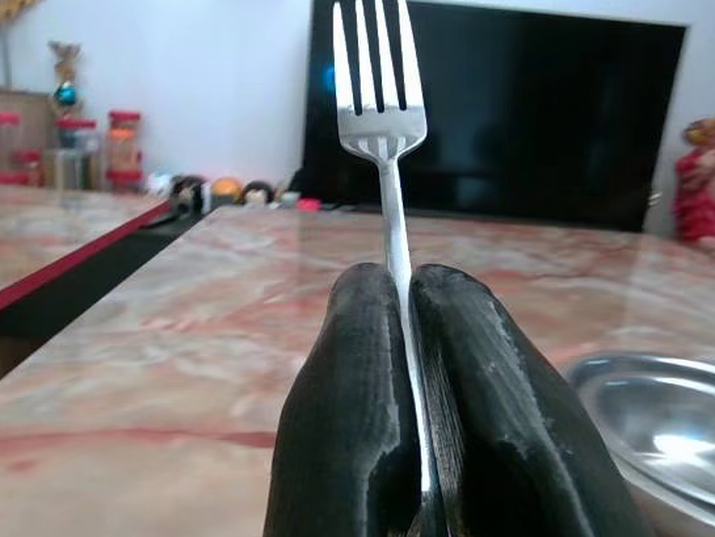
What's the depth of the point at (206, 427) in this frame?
Close to 33.8cm.
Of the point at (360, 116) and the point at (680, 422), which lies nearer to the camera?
the point at (360, 116)
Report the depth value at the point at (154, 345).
Around 43.5cm.
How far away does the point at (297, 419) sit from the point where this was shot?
Somewhere near 6.4cm.
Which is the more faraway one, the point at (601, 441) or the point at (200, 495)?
The point at (200, 495), it's more distant.
